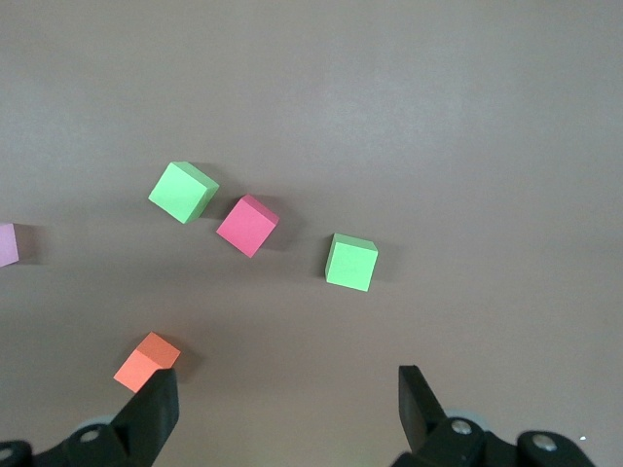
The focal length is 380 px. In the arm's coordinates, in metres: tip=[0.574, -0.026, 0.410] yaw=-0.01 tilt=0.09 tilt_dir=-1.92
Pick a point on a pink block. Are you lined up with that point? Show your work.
Pink block: pixel (247, 226)
Going straight down, the gripper lands at: (311, 220)
Offset right in the picture ~ -0.084 m
Offset up in the picture ~ 0.003 m
Picture right, in the arm's axes = (cos(yaw), sin(yaw)) = (cos(-0.01), sin(-0.01)) = (1.000, -0.010)
Picture up, in the arm's axes = (-sin(yaw), cos(yaw)) = (0.010, 1.000)
Move = offset right * picture right + offset up * picture up = -0.084 * (1.000, -0.010) + 0.003 * (0.010, 1.000) = (-0.084, 0.004) m
Target = tip + move = (0.574, -0.026) + (-0.084, 0.004) = (0.490, -0.022) m
Distance to move = sqrt((-0.084)**2 + 0.004**2) = 0.084 m
Lined up (within 0.02 m)? 0.084 >= 0.02, so no
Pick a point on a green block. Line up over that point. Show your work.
Green block: pixel (185, 190)
Going straight down, the gripper lands at: (311, 220)
Offset right in the picture ~ -0.165 m
Offset up in the picture ~ 0.052 m
Picture right, in the arm's axes = (cos(yaw), sin(yaw)) = (cos(-0.01), sin(-0.01)) = (1.000, -0.010)
Picture up, in the arm's axes = (-sin(yaw), cos(yaw)) = (0.010, 1.000)
Move = offset right * picture right + offset up * picture up = -0.165 * (1.000, -0.010) + 0.052 * (0.010, 1.000) = (-0.164, 0.054) m
Target = tip + move = (0.574, -0.026) + (-0.164, 0.054) = (0.410, 0.028) m
Distance to move = sqrt((-0.164)**2 + 0.054**2) = 0.173 m
Lined up already (within 0.02 m)? 0.173 >= 0.02, so no
